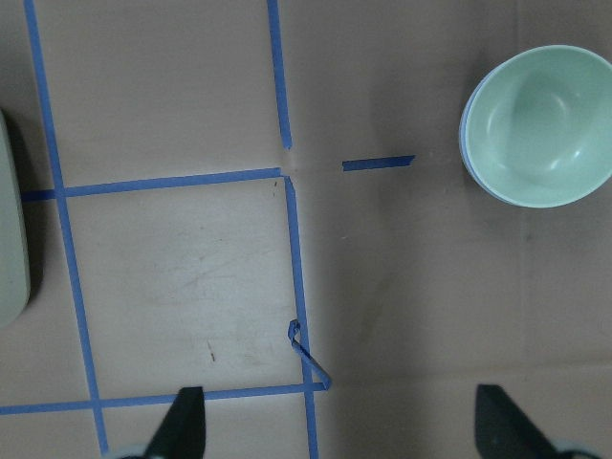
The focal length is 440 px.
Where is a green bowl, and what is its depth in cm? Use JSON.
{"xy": [540, 124], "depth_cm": 43.3}
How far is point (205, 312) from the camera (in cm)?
48.0
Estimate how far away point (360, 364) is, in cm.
48.8
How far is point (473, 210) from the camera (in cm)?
46.1
